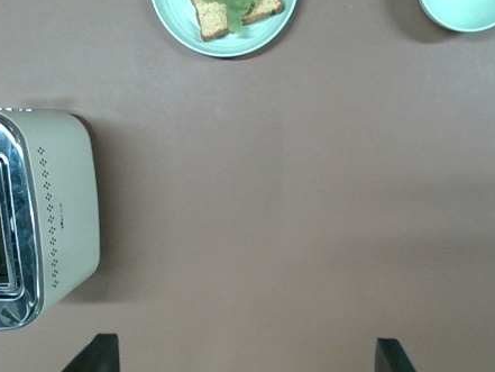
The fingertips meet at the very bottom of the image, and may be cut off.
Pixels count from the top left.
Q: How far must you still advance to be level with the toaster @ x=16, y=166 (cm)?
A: 30.1 cm along the approach axis.
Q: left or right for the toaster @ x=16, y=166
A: That's left.
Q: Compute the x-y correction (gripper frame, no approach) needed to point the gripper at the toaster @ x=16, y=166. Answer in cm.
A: Shift 26.5 cm left and 6.8 cm up.
